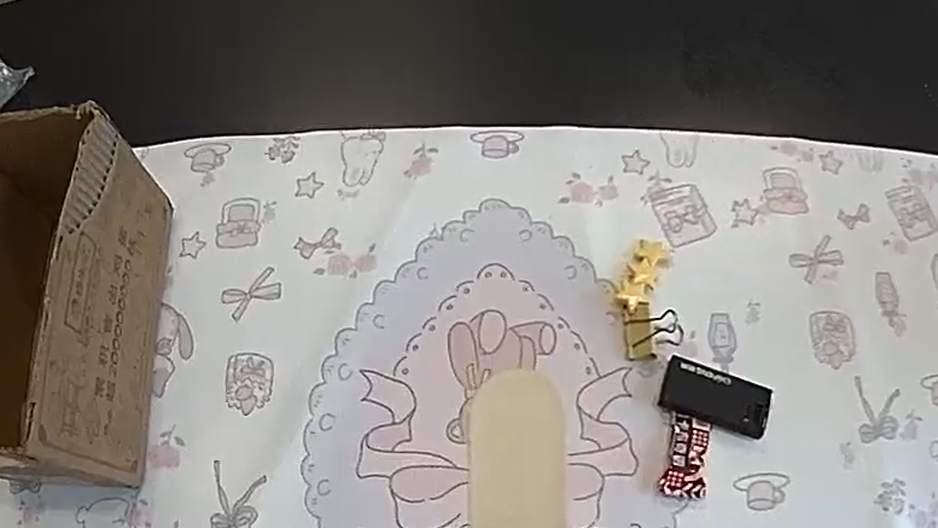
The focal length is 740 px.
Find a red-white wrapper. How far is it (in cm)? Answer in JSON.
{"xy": [685, 464], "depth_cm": 42.4}
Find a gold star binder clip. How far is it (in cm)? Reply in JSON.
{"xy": [646, 313], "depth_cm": 44.7}
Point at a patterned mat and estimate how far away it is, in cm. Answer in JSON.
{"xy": [863, 410], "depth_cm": 44.8}
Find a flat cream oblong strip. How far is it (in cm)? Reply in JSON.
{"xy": [516, 482], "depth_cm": 12.6}
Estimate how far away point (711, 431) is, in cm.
44.2
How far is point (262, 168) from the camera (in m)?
0.484
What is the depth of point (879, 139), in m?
0.511
